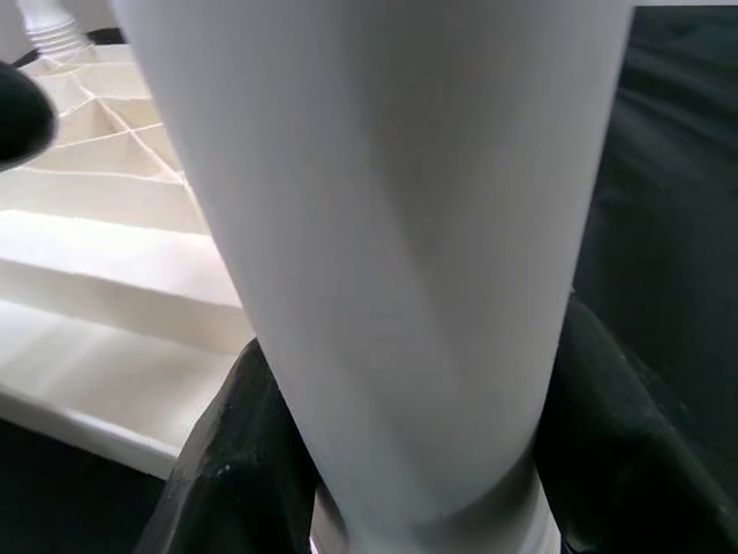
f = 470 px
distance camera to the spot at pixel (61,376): 19.3 centimetres
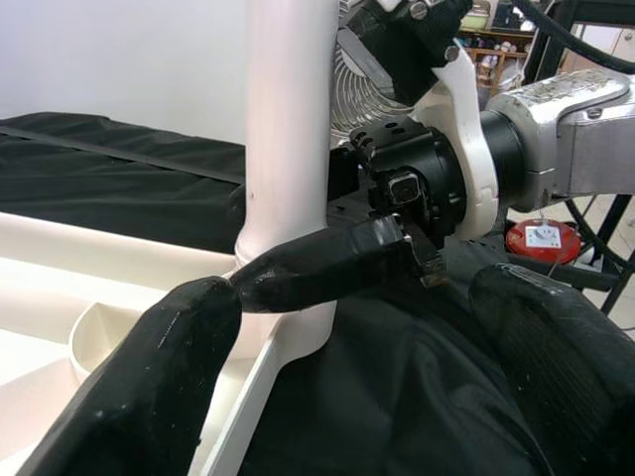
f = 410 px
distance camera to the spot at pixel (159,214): 32.4 centimetres
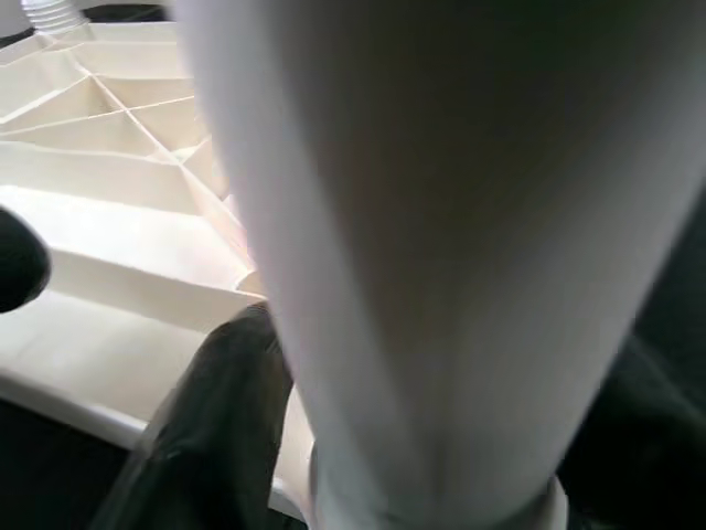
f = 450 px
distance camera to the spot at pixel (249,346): 6.9 centimetres
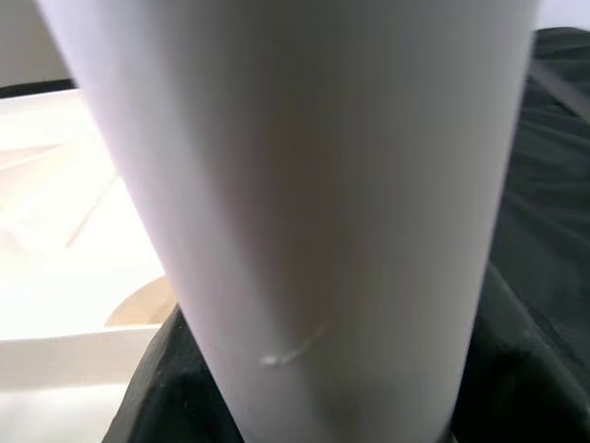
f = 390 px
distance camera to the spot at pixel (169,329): 6.6 centimetres
